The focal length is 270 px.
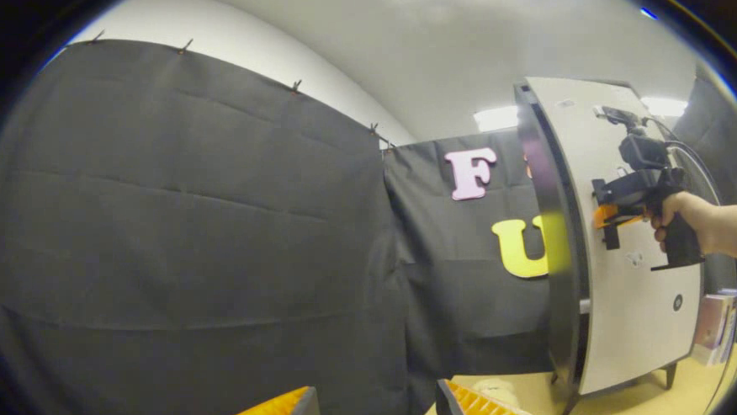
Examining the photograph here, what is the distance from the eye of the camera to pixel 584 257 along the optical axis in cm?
43.5

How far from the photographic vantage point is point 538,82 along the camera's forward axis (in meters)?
0.542

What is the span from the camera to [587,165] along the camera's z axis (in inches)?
18.28

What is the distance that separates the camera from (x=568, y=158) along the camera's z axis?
0.494 metres

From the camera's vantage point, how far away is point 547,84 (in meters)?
0.535

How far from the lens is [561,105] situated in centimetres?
52.3

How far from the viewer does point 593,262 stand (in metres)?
0.416

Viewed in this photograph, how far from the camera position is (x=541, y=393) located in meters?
0.495

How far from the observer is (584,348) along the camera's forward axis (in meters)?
0.378
